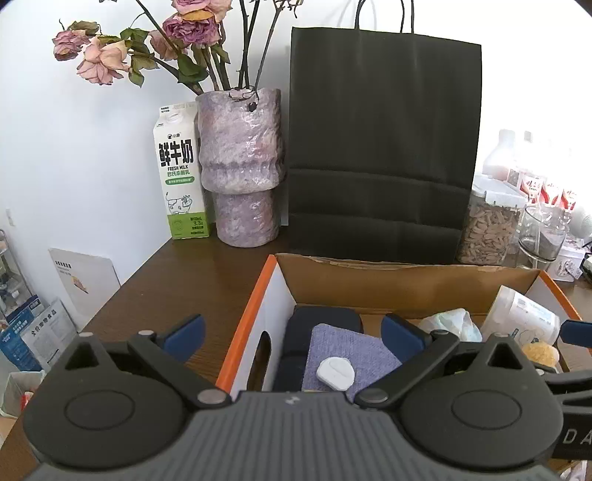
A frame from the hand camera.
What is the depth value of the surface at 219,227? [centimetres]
44.3
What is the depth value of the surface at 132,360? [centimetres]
7.8
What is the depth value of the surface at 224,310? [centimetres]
31.3
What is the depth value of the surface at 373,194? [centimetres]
35.7
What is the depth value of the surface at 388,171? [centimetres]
33.8
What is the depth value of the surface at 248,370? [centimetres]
18.0
